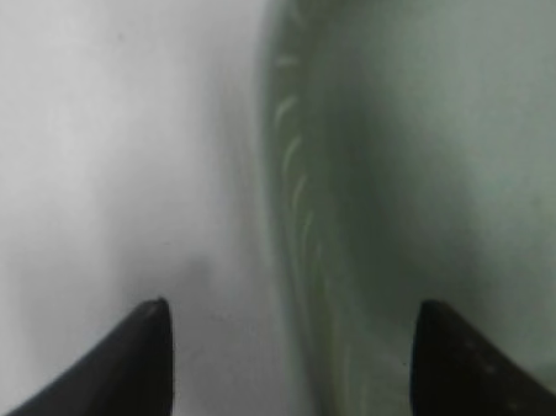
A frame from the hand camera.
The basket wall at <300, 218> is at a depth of 15.9 centimetres.
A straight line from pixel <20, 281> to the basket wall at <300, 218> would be 7.2 centimetres long.
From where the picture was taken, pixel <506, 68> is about 15.4 centimetres away.
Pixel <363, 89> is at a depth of 15.1 centimetres.
